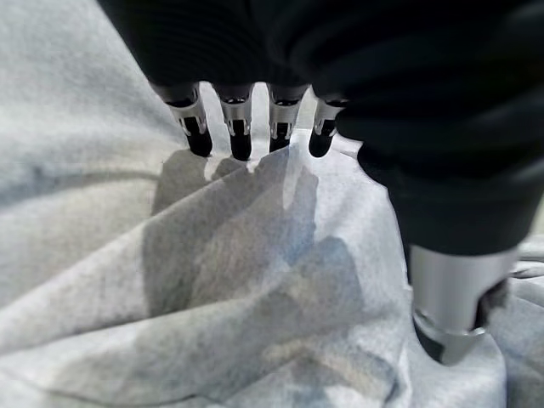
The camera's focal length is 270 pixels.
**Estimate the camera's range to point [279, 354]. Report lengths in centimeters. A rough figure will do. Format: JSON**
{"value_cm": 11}

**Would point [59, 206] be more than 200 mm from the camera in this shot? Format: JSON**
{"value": false}

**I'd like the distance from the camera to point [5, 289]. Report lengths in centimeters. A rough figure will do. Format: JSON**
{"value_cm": 9}

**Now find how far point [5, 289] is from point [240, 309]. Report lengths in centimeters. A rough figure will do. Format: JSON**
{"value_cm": 8}

